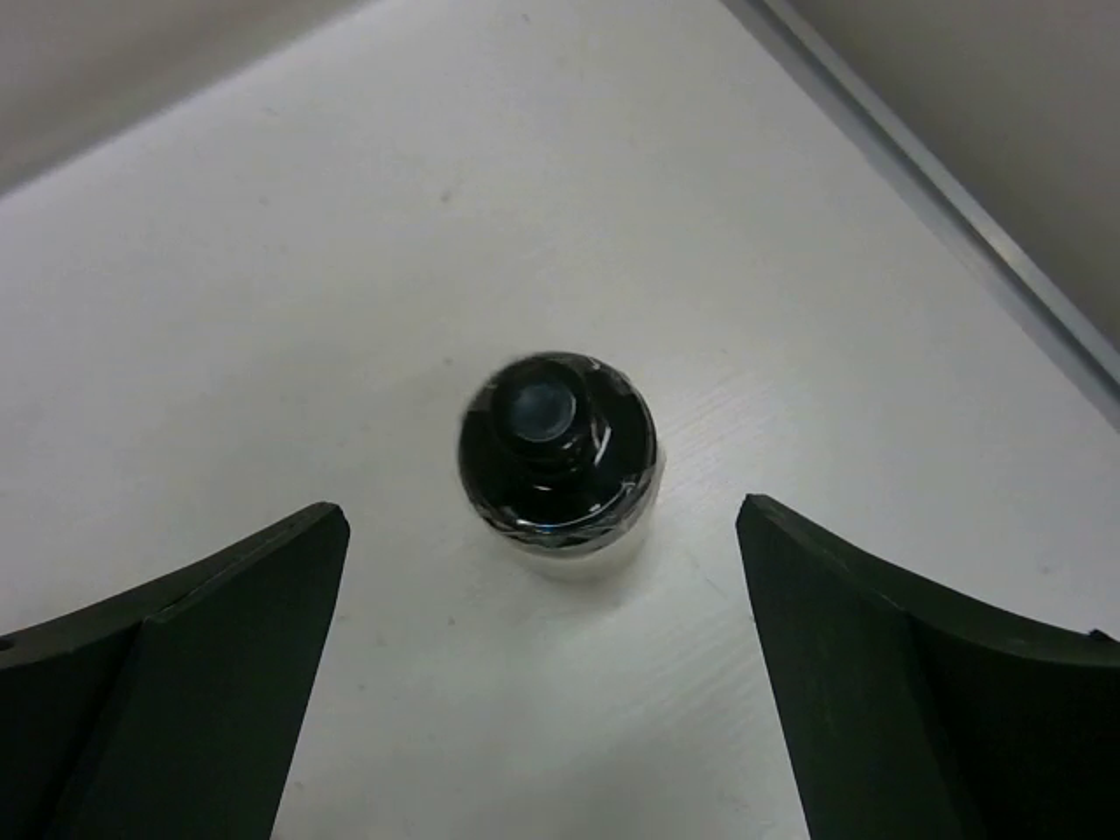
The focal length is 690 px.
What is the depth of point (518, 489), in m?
0.183
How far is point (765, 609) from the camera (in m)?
0.132
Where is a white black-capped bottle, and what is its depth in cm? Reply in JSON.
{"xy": [557, 438], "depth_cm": 16.6}
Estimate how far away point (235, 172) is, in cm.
36.2
